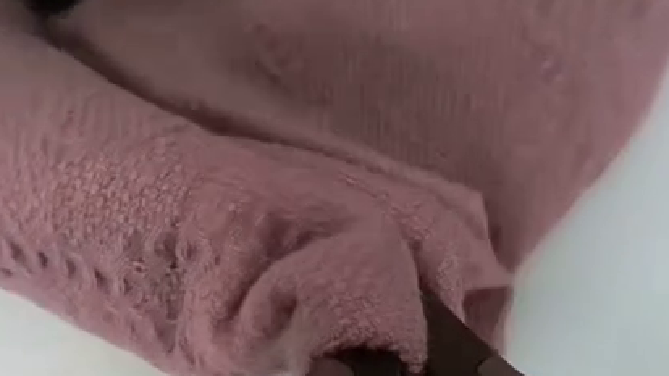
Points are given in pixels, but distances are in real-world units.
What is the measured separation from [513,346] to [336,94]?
101mm

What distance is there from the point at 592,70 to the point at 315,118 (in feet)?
0.287

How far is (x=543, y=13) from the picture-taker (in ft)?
0.538

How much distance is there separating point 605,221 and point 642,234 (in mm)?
12

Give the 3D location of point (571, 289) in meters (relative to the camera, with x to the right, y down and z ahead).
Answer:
(0.076, 0.033, 0.164)

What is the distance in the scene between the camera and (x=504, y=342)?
16.3cm

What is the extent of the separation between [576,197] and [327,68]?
0.297 ft

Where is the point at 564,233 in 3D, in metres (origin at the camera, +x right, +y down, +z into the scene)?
(0.074, 0.015, 0.166)

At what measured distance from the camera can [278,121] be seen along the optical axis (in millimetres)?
172

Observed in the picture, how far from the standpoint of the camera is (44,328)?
209 millimetres

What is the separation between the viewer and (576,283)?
164 millimetres

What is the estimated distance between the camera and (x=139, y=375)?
19.8 centimetres

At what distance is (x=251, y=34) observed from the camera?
0.180 meters

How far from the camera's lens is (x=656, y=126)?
163 millimetres

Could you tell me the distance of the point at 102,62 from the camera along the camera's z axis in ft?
0.602

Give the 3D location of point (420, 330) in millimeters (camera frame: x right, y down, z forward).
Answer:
(14, 23, 81)

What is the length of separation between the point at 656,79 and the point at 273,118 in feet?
0.395

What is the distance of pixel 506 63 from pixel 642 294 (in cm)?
8.4
